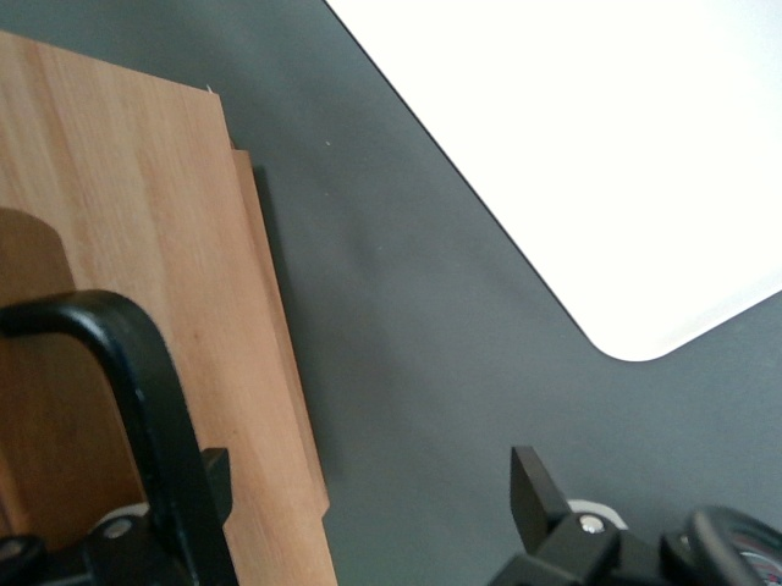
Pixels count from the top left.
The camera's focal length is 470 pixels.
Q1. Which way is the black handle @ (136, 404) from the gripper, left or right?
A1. left

